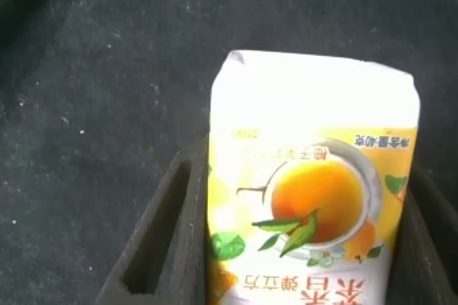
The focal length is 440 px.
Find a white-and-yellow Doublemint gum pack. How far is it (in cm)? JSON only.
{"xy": [313, 115], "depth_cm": 8.4}
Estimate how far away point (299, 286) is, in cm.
9.7
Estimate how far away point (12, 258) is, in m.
0.14
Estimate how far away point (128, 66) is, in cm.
11.7
